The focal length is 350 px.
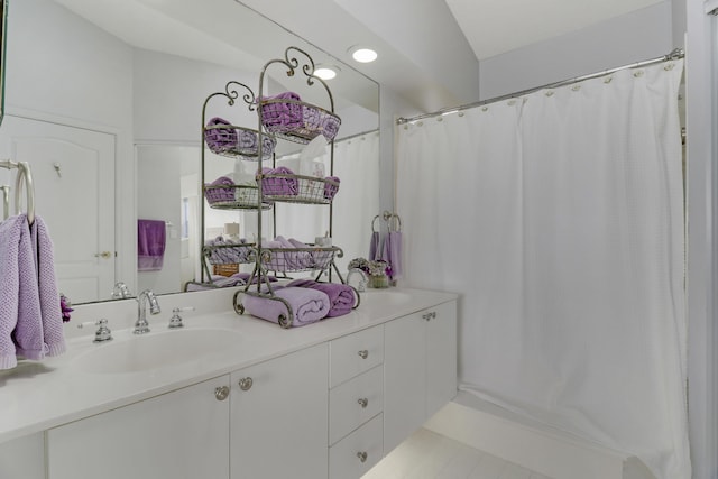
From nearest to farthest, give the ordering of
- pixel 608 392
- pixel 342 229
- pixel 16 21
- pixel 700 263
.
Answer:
pixel 16 21 → pixel 700 263 → pixel 608 392 → pixel 342 229

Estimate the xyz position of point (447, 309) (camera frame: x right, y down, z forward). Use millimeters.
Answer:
(472, 373, 1876)

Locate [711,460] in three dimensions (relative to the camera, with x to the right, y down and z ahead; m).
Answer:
(1.35, 0.85, 1.34)

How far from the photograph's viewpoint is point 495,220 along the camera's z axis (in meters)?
1.93

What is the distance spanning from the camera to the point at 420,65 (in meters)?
1.95

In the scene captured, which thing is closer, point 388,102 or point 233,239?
point 233,239

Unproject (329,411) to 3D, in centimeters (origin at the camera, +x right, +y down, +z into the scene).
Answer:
(-10, 56, 114)

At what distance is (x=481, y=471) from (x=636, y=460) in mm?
652

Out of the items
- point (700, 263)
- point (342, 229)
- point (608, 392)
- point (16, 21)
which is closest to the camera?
point (16, 21)

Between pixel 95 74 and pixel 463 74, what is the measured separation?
2.20 meters

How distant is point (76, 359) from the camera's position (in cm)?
90

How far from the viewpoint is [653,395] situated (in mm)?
1510

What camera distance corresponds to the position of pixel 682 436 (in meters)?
1.41

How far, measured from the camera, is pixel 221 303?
1449 mm

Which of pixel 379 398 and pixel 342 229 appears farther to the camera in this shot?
pixel 342 229

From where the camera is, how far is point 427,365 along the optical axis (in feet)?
5.55

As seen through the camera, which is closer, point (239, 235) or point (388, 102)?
point (239, 235)

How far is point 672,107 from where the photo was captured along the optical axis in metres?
1.45

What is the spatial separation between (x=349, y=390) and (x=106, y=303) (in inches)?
33.6

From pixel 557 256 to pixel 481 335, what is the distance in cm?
60

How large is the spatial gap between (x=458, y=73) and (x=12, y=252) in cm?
247

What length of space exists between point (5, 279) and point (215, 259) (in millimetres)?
731

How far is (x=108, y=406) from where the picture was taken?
0.67 meters
